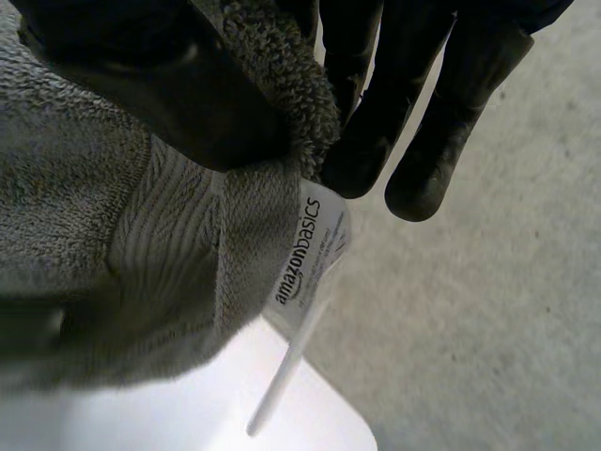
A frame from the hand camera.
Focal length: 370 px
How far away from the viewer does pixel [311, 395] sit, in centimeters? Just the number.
63.6

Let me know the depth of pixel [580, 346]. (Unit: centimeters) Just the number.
63.3

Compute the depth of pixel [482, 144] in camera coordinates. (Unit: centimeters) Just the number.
63.7

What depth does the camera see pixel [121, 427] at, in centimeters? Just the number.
36.3

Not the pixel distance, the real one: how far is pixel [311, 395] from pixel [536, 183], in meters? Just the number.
0.529

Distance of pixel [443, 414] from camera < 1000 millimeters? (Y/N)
Y.

